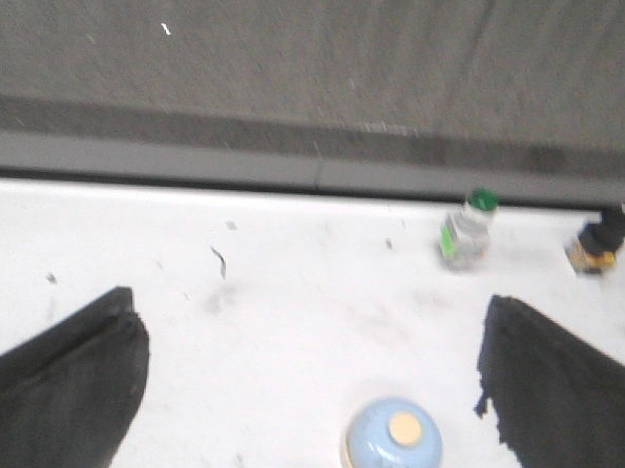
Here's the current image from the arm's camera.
Along the camera's viewing axis, the point at (141, 276) is 41 cm out.
The distance from the camera to the point at (202, 391) is 35 cm.
How much farther the point at (415, 315) is than the point at (359, 452) from the camera: 11 cm.
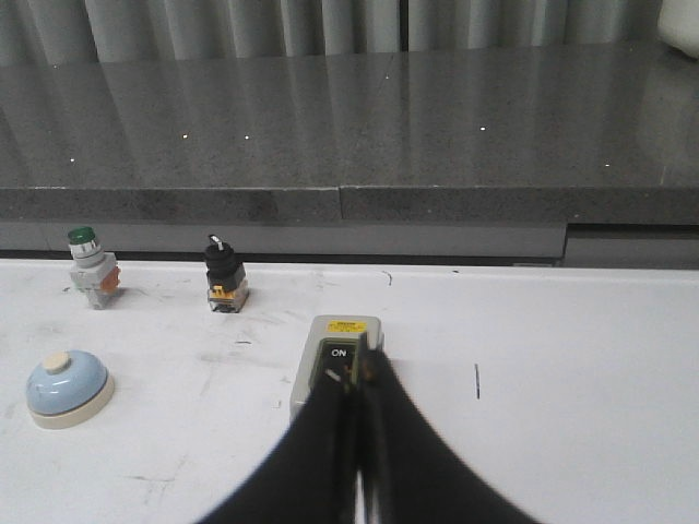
Along the camera's viewing axis, the point at (321, 124) is 69 cm out.
The distance from the camera to the point at (580, 204) is 50 cm.
How much farther the point at (153, 42) is than the point at (461, 368) from the camera: 73 cm.
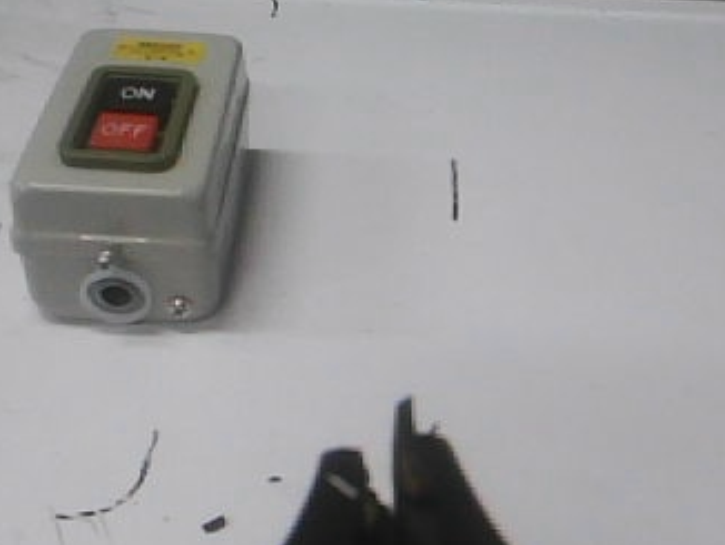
Along the camera's viewing axis, the point at (147, 428) is 30 cm out.
The distance from the camera to the point at (299, 76) is 45 cm.
